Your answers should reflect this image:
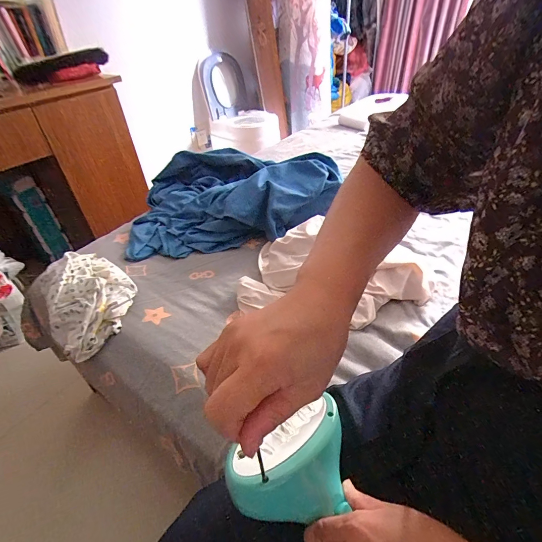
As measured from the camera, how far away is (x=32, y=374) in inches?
50.20

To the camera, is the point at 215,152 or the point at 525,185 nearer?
the point at 525,185

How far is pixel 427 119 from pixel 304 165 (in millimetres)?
575

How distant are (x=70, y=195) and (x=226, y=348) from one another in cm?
145.1

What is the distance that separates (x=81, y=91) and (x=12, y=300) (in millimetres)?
780

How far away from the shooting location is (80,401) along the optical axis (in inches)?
54.49

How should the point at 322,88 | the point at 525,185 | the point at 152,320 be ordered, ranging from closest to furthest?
the point at 525,185 → the point at 152,320 → the point at 322,88

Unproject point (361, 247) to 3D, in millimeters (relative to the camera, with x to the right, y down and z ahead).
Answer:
(77, -20, 276)

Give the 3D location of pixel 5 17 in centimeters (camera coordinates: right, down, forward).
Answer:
(-92.3, -88.1, 112.9)

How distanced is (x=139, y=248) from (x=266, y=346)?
26.95 inches

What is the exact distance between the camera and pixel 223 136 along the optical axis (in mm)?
2255

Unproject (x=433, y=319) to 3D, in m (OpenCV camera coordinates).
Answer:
(0.287, 0.086, 0.575)

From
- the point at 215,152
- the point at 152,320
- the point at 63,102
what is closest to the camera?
the point at 152,320

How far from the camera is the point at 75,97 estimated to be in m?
1.108

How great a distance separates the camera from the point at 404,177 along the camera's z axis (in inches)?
10.99

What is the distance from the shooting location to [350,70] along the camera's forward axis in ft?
8.123

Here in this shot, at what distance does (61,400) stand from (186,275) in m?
1.061

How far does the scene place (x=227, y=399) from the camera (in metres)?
0.183

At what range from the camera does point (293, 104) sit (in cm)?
207.7

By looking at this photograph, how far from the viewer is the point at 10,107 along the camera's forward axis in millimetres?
989

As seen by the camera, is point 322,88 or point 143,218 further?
point 322,88

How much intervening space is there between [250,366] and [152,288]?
550 millimetres

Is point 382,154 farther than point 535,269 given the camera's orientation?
Yes
